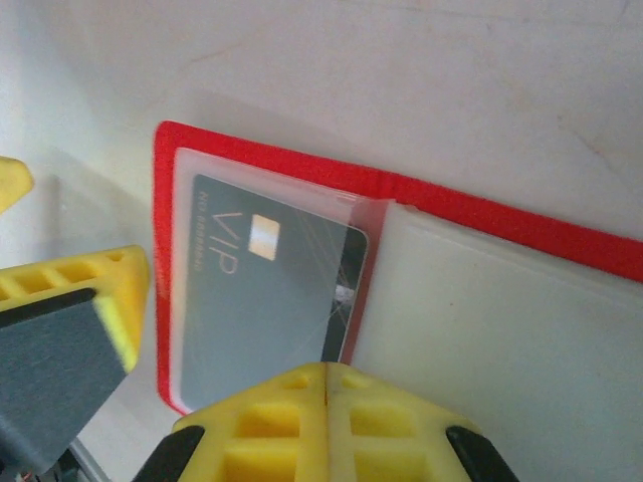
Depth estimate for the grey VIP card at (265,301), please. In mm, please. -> Approximately 115 mm.
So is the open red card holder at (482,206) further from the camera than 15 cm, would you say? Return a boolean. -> false
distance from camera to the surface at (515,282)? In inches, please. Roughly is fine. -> Close to 3 in.
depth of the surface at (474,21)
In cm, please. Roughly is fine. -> Close to 8 cm.
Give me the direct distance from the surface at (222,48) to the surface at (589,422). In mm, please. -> About 129 mm apart.
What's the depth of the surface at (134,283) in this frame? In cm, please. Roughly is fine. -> 13 cm or so.
